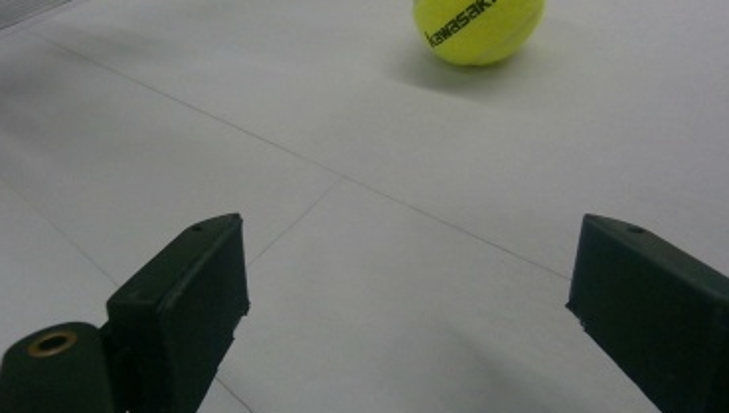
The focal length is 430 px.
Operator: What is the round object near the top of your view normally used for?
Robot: It is normally hit back and forth with rackets in a game of tennis.
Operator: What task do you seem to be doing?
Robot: Possibly reaching to pick up a ball
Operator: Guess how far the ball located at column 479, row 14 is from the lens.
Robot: The ball located at column 479, row 14 sits about 20 cm away.
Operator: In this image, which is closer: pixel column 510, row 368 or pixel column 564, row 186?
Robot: Pixel column 510, row 368, by the look of it.
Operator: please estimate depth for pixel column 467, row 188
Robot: Estimated at 18 cm.
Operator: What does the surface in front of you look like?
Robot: Pale grey-white with thin dark lines
